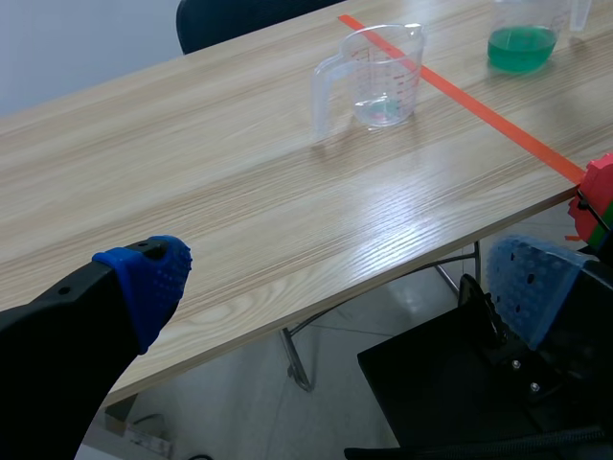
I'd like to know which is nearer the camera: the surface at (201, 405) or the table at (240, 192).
the table at (240, 192)

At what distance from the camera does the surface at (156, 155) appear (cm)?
48 cm

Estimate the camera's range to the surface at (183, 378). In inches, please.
42 in

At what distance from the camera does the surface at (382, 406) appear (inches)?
18 in

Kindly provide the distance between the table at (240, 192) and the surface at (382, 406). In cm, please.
31 cm

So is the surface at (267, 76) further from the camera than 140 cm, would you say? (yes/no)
no

